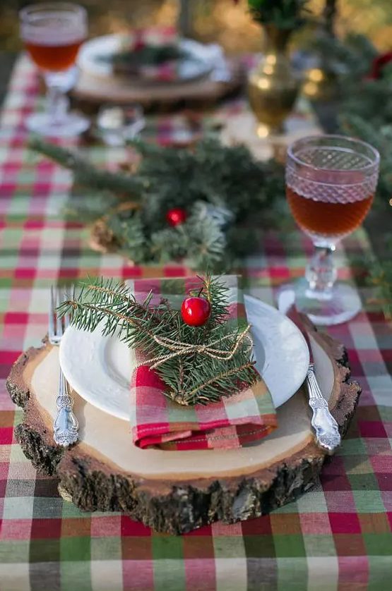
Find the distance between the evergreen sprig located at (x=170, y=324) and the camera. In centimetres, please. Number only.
89.2
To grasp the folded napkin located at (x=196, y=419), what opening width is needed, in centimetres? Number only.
10.2
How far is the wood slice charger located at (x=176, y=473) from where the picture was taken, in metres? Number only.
0.814
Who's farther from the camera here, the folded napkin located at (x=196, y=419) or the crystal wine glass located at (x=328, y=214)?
crystal wine glass
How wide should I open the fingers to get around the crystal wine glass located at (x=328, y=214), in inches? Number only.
2.9
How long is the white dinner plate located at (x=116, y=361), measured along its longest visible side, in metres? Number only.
0.201
